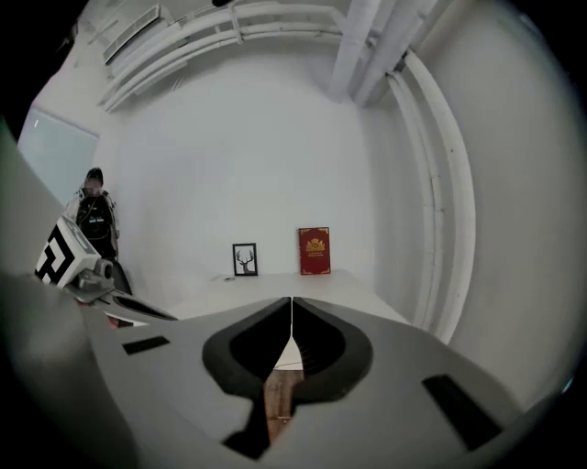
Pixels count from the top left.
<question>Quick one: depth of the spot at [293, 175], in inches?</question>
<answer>31.6 inches</answer>
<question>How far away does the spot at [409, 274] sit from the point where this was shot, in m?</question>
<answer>0.792 metres</answer>
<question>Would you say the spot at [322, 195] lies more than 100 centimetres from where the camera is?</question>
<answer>No</answer>
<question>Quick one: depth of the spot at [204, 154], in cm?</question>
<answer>80.9 centimetres</answer>
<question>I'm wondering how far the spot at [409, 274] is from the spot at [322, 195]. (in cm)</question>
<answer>82.4 centimetres</answer>
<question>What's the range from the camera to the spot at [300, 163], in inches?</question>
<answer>31.5 inches</answer>
